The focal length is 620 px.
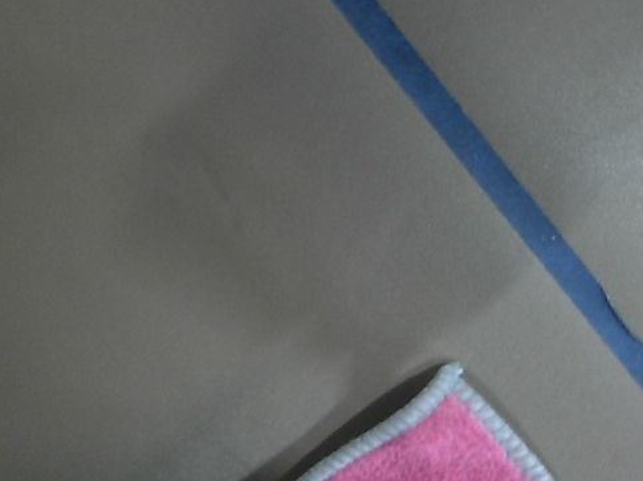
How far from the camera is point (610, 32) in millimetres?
184

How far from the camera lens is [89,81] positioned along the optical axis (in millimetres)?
179

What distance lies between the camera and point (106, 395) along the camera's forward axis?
190 millimetres

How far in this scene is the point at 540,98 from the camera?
185 mm

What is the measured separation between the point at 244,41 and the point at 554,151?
0.325 feet

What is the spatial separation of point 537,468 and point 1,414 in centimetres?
16.7

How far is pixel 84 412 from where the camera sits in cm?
19.0

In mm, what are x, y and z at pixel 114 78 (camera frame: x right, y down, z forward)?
(-59, -47, 179)

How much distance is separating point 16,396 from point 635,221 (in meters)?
0.20

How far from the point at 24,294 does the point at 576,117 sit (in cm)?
17.4

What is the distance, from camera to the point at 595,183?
0.19 meters

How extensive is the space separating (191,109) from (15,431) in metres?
0.11

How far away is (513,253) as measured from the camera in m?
0.19

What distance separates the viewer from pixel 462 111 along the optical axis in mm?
185

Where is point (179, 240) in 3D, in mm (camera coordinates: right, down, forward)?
(-42, 0, 185)

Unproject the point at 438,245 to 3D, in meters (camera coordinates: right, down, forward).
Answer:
(0.036, 0.002, 0.189)

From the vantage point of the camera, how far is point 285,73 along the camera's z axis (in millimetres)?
181
